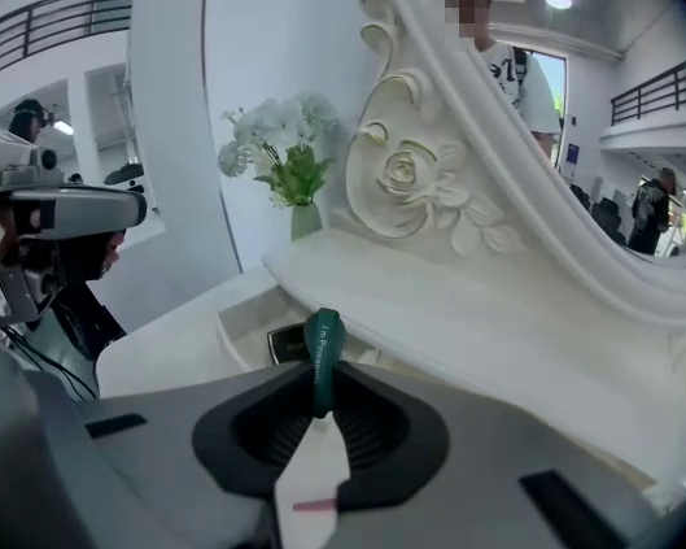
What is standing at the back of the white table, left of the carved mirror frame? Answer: A vase of flowers
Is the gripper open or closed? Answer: Closed on a green object
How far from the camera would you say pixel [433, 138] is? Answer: Maybe 15.9 cm.
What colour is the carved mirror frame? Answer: White
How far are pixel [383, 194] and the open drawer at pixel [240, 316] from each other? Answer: Roughly 21.8 cm.
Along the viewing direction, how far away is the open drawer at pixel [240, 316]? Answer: Roughly 20.4 cm from the viewpoint.
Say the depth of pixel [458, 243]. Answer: Approximately 19.5 cm.
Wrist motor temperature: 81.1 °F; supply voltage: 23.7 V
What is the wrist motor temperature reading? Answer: 81.1 °F
